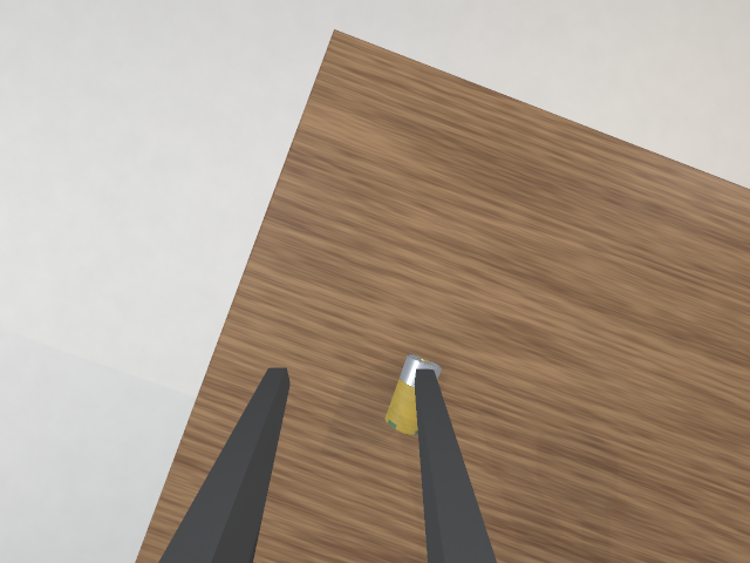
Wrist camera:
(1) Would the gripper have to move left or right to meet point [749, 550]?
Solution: Right
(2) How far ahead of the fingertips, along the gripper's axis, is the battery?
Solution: Approximately 6.2cm
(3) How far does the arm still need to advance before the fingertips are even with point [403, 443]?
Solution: Approximately 5.5cm
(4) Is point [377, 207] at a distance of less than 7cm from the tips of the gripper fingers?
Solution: No
